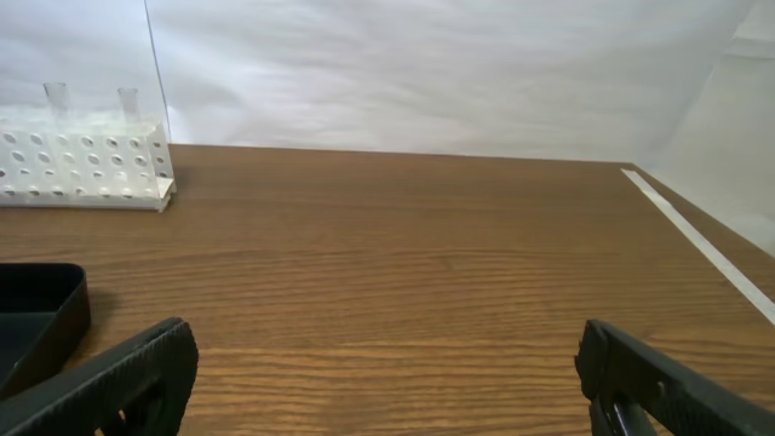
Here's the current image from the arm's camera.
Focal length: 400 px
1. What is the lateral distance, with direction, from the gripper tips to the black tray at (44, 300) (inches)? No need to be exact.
left by 10
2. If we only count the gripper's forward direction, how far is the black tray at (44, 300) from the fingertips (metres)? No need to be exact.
0.16
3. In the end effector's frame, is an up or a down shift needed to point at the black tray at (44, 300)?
down
